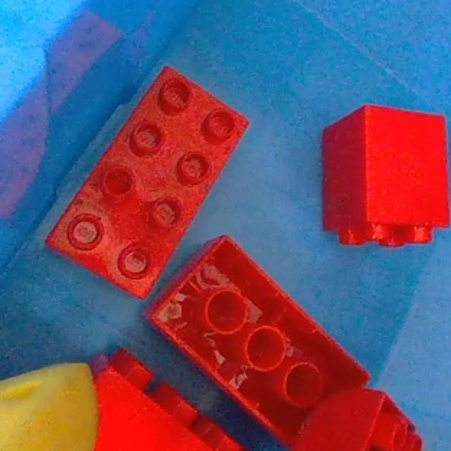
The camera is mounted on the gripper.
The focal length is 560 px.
**Question:** If you counted objects on each side of the photo's vertical midline, which side's count, left or right, would include the red bricks?
[A] left
[B] right
**Answer:** B

**Question:** If this image were displayed mirrored, would the red bricks show up on the right or left half?
[A] left
[B] right
**Answer:** A

